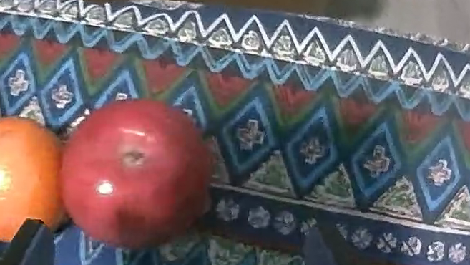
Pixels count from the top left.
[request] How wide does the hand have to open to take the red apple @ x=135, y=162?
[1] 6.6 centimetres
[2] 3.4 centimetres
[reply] 1
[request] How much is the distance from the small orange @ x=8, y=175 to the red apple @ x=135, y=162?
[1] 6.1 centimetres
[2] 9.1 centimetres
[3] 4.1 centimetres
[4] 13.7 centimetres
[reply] 1
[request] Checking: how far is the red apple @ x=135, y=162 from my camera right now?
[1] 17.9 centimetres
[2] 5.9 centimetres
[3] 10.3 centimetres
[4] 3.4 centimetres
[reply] 1
